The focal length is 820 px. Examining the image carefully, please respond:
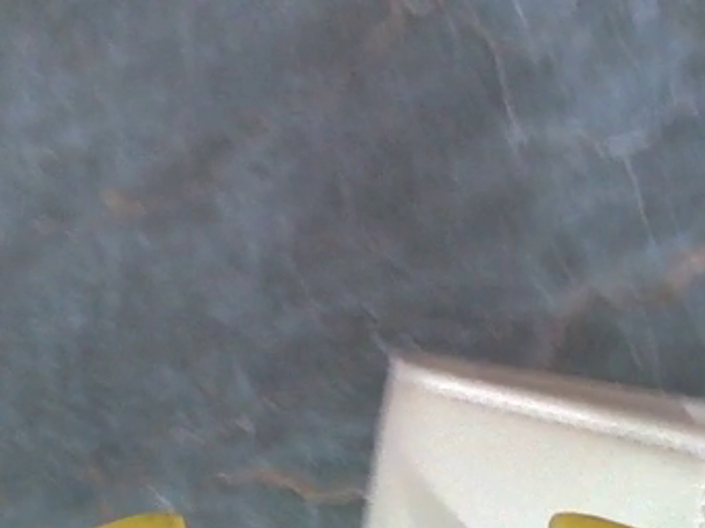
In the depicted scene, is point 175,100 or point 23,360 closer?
point 175,100

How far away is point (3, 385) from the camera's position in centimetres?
30.6

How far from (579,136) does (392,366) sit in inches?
2.80

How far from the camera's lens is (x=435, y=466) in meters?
0.17

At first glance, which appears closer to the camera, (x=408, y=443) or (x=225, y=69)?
(x=408, y=443)

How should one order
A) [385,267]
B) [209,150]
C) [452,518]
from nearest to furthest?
[452,518]
[385,267]
[209,150]

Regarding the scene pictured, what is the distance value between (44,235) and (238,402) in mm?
120

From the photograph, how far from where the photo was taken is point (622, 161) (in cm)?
17.4

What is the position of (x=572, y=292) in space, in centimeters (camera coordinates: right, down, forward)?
(4.8, 0.6, 17.7)

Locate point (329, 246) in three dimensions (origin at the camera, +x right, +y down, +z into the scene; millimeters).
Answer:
(-6, -5, 220)

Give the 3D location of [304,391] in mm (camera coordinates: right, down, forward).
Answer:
(-13, 34, 218)

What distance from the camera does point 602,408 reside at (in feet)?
0.50

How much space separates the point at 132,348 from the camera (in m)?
0.26

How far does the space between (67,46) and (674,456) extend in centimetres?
26.8

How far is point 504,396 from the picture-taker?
0.16 m

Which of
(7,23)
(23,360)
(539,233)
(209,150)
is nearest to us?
(539,233)

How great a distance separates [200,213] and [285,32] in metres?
0.06

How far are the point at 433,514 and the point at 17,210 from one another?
0.22m

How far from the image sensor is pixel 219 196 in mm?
249

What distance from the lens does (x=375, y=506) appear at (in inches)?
7.04

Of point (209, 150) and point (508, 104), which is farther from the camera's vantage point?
point (209, 150)

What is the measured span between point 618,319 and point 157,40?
0.617ft

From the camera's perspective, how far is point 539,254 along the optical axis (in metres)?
0.18
